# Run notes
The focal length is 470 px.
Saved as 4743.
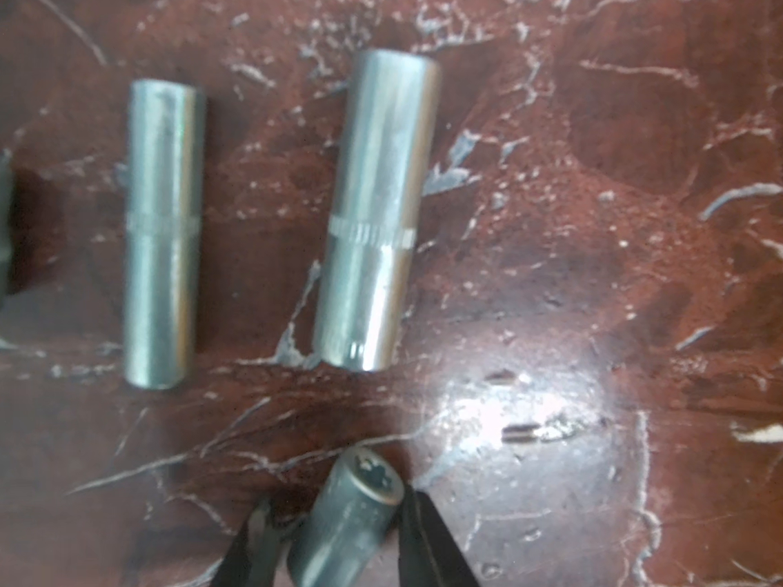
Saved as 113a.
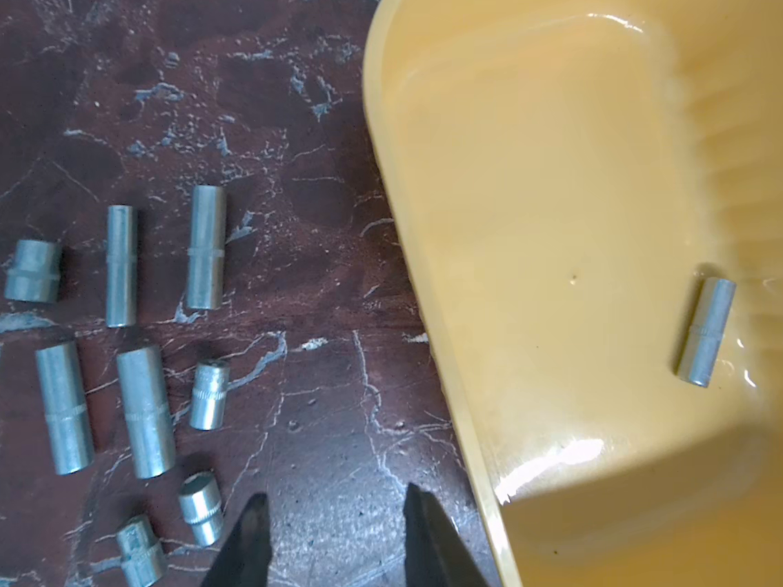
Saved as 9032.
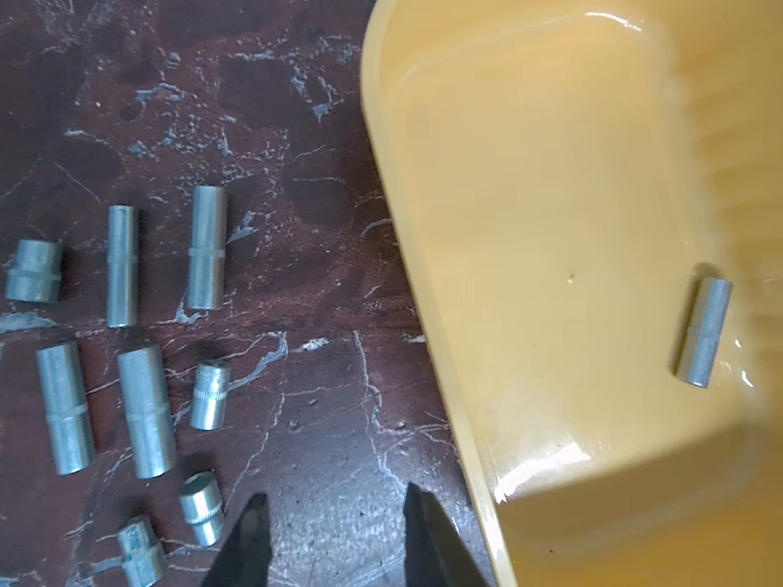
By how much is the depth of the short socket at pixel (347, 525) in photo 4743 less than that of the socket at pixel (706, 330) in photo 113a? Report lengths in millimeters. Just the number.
118
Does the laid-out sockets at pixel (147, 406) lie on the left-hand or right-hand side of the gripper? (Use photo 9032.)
left
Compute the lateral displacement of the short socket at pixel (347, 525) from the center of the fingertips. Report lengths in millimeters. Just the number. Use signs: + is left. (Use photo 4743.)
-1
